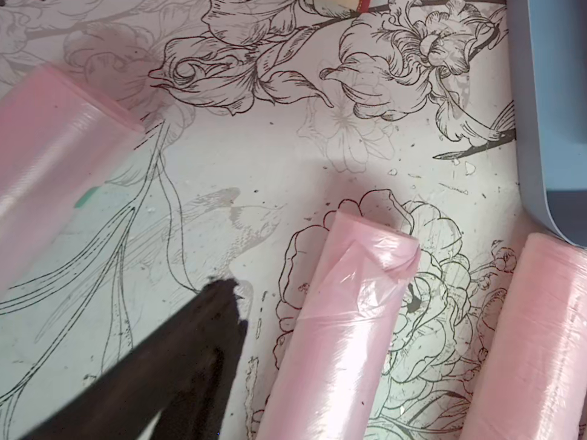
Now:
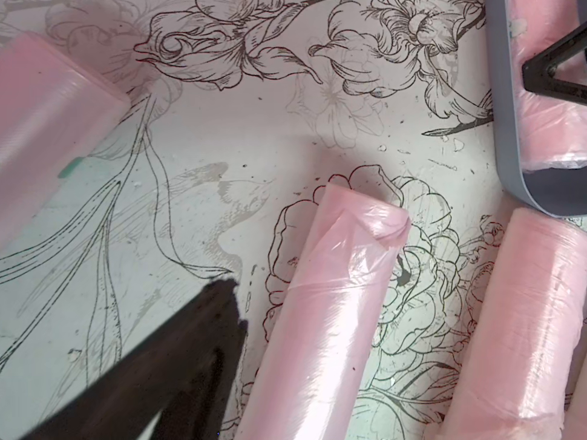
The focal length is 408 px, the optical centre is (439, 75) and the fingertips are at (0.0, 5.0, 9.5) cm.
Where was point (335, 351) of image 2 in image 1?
[343, 386]
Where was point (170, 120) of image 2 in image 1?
[184, 145]
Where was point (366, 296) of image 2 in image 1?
[375, 329]
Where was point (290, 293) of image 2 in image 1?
[300, 323]
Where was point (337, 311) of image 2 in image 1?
[346, 346]
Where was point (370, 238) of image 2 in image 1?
[379, 270]
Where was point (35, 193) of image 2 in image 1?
[52, 221]
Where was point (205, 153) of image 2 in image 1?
[217, 178]
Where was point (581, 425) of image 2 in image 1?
out of view
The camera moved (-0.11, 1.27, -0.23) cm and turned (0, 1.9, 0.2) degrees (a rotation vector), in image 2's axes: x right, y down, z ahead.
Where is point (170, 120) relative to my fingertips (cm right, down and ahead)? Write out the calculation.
Same point in image 1: (184, 145)
Lens distortion: small
With the camera's turn undone = (184, 145) rotated by (0, -1.9, -0.2) degrees = (165, 147)
Shift in y = 147 - 120 = 27 px
Pixels from centre = 147 - 75 = 72 px
Depth = (focal length * move down - pixels from centre * move ahead) / shift = (408 * 1.27 - 72 * (-0.23)) / 27 = (518.16 - (-16.56)) / 27 = 534.72 / 27 = 19.8 cm
Right of the camera ~ -13.0 cm
Down from the camera ~ 2.0 cm
From the fingertips = (right, down, depth) - fingertips = (-13.0, 2.0, 19.8) - (0.0, 5.0, 9.5) = (-13.0, -3.0, 10.3) cm
Between the fingers? no
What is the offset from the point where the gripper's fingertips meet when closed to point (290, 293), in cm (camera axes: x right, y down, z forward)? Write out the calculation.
Same point in image 1: (300, 323)
Lens distortion: small, but non-square pixels can throw off triangulation
Depth ~ 18.1 cm
Right of the camera ~ -6.6 cm
Down from the camera ~ 9.1 cm
From the fingertips = (right, down, depth) - fingertips = (-6.6, 9.1, 18.1) - (0.0, 5.0, 9.5) = (-6.6, 4.1, 8.6) cm
Between the fingers? no
